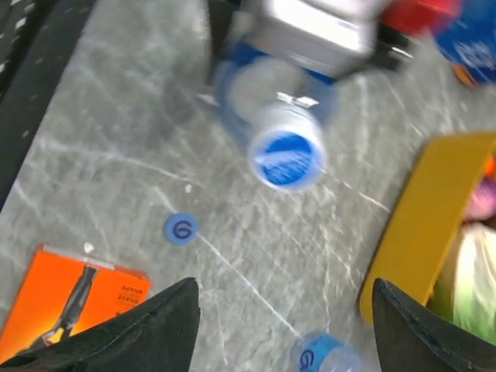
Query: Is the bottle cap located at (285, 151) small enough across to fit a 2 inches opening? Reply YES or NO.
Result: YES
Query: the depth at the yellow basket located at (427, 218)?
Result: 19.2 inches
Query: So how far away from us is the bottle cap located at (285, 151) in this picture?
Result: 6.5 inches
